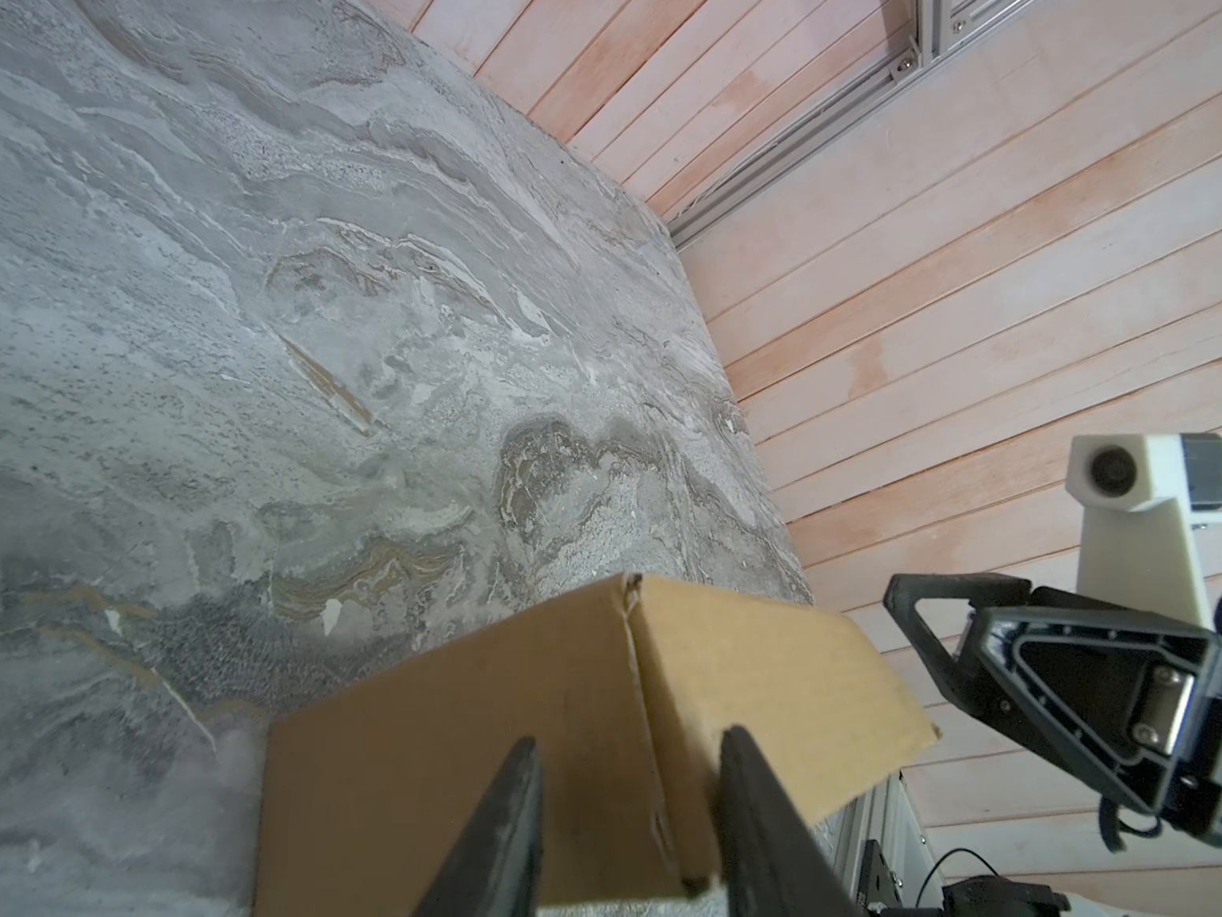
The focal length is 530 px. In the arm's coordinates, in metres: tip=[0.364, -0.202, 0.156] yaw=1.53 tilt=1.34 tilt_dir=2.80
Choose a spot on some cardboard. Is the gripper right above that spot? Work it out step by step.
Cardboard: pixel (460, 748)
Spot straight below the gripper: (631, 753)
Gap right in the picture ≈ -0.004 m
Gap up in the picture ≈ 0.007 m
Picture right, in the arm's axes = (cos(yaw), sin(yaw)) = (cos(1.53), sin(1.53)) = (0.041, 0.999)
Picture up, in the arm's axes = (-sin(yaw), cos(yaw)) = (-0.999, 0.041)
Move = gap right · picture right + gap up · picture up = -0.004 · (0.041, 0.999) + 0.007 · (-0.999, 0.041) = (-0.007, -0.004) m
New position = tip + move = (0.364, -0.202) + (-0.007, -0.004) = (0.357, -0.206) m
Length of the move = √((-0.007)² + (-0.004)²) = 0.008 m
Lined up (within 0.02 m)? 0.008 < 0.02, so yes
